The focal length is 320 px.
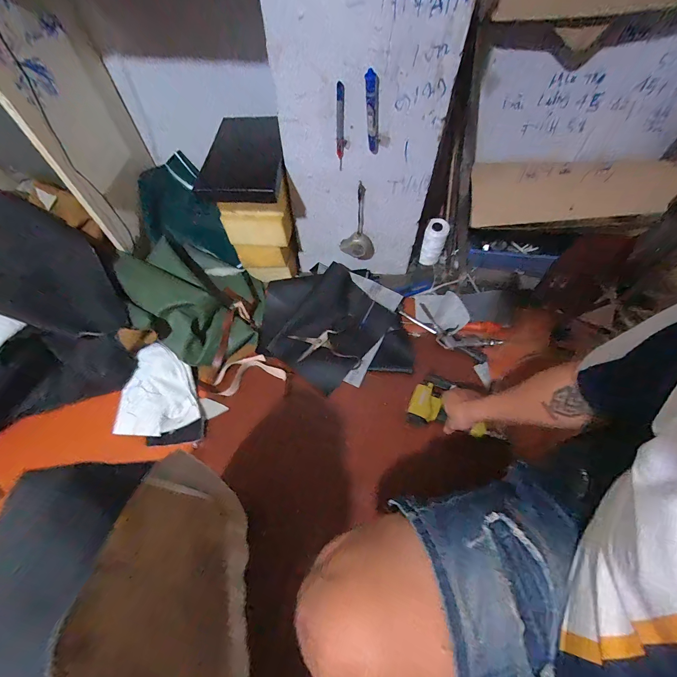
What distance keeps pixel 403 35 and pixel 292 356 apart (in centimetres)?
64.4

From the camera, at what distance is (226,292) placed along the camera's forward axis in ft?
2.79

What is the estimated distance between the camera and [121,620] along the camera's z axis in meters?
0.28

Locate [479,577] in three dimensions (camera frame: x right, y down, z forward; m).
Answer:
(0.131, 0.223, 0.302)

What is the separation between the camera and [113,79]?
0.75m

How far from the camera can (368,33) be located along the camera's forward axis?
505 mm

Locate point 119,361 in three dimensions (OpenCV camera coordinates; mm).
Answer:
(-497, 53, 733)

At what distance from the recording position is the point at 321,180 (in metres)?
0.72

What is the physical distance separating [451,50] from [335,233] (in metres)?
0.42

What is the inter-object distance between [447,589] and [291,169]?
75.4 centimetres

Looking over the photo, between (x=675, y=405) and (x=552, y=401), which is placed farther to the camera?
(x=552, y=401)

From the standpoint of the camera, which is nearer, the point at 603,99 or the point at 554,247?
the point at 603,99

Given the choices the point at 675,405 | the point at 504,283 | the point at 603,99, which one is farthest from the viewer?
the point at 504,283

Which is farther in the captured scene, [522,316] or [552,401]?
[522,316]

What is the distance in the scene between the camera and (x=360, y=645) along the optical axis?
27.4cm

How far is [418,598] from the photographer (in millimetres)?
293

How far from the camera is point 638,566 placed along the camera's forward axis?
22.7 cm

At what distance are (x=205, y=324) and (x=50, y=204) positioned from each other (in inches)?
18.92

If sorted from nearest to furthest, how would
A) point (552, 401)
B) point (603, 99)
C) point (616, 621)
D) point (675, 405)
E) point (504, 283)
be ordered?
point (675, 405), point (616, 621), point (552, 401), point (603, 99), point (504, 283)

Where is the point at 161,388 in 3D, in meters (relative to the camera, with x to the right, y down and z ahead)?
(-0.414, 0.116, 0.759)

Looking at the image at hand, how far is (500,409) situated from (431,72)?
578mm

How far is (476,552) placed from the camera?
1.033 feet

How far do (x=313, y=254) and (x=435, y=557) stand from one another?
769 millimetres
